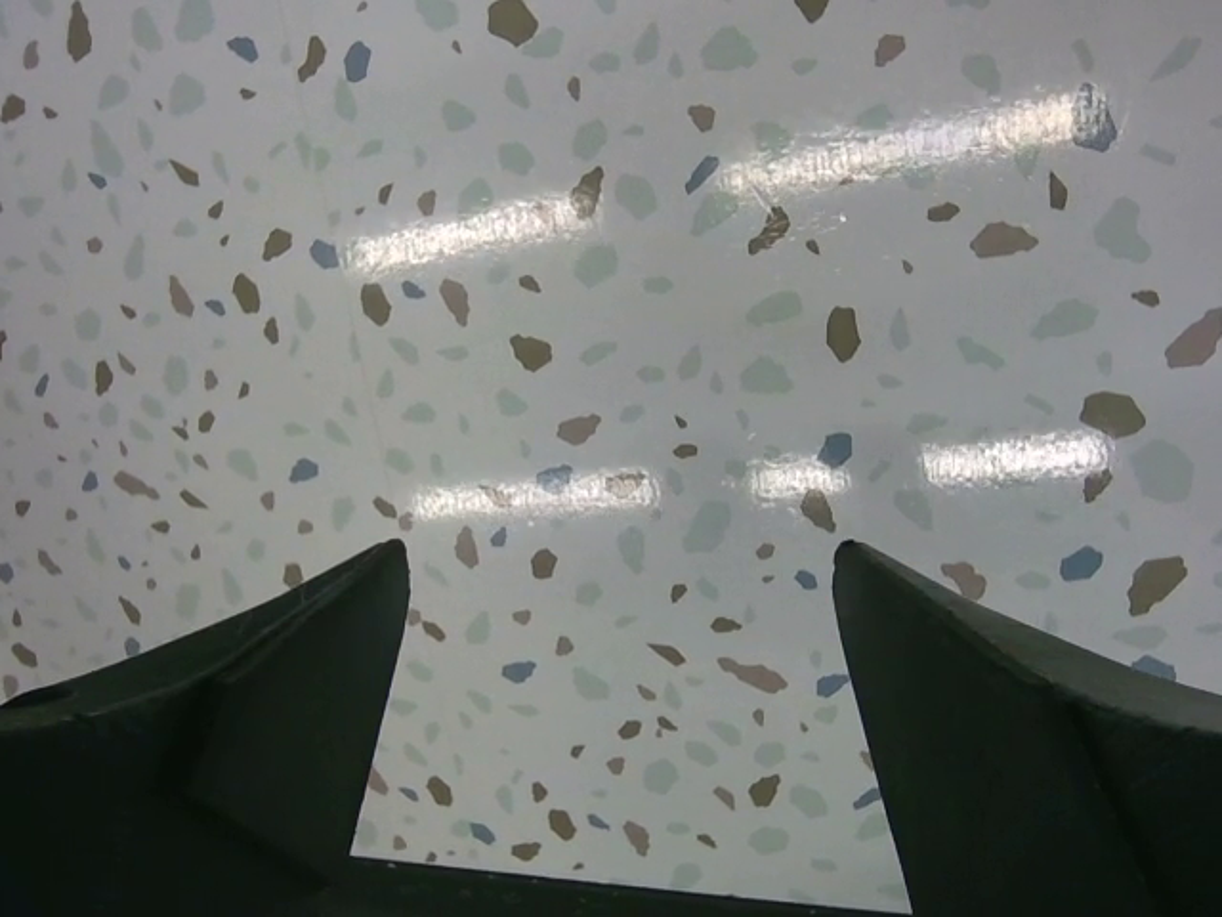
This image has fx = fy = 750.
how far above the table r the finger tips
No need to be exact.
167 millimetres
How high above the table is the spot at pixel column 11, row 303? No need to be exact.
0 millimetres
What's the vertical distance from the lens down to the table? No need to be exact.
299 millimetres
